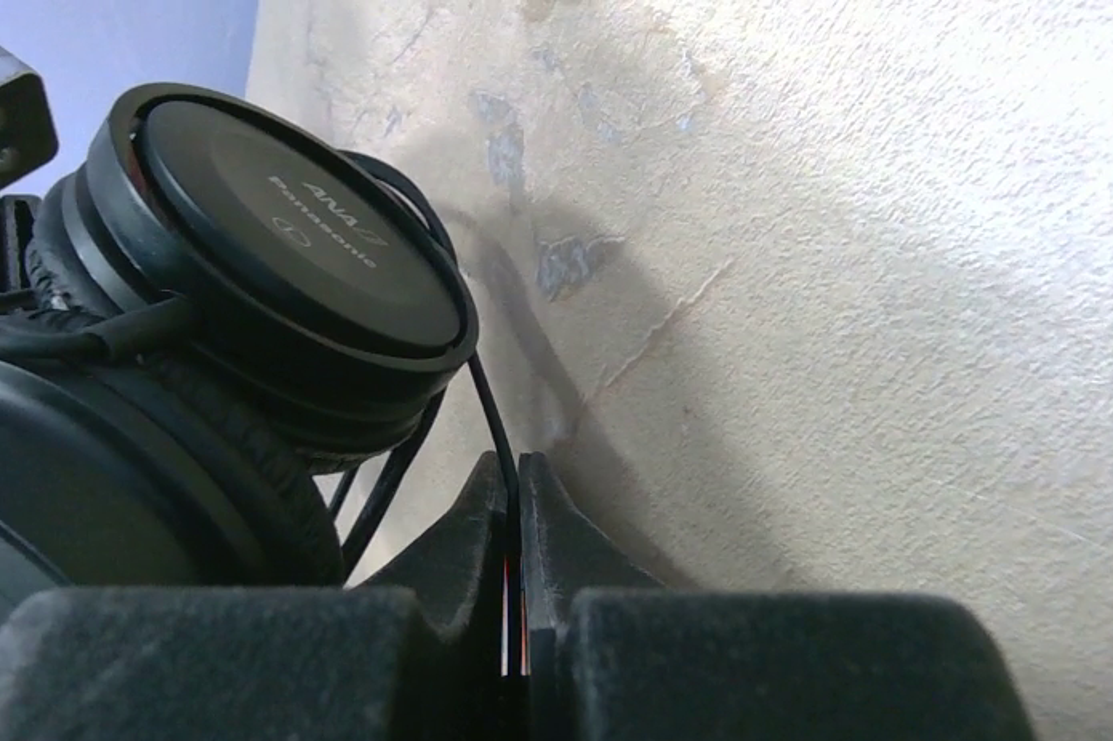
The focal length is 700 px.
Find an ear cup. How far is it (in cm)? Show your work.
Location: (290, 524)
Edges: (212, 476), (267, 422)
Size in the image = √((267 - 212)² + (476 - 422)²) = 77 px
Physical size ≈ 1.2 cm
Depth = focal length · physical size / size in the image = 700 · 1.2 / 77 = 10.9 cm
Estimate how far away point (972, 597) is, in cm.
8.2
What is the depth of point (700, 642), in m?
0.03
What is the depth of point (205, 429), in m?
0.10
